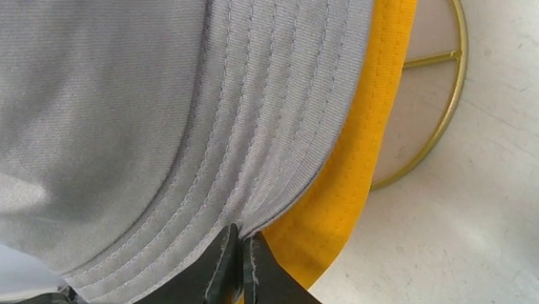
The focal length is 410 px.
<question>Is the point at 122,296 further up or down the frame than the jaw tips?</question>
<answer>down</answer>
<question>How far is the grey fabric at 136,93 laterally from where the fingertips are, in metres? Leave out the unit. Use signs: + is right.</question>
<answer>-0.038</answer>
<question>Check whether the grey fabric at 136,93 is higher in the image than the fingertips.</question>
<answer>yes</answer>
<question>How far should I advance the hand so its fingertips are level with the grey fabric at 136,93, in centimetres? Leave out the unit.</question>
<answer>3.9</answer>
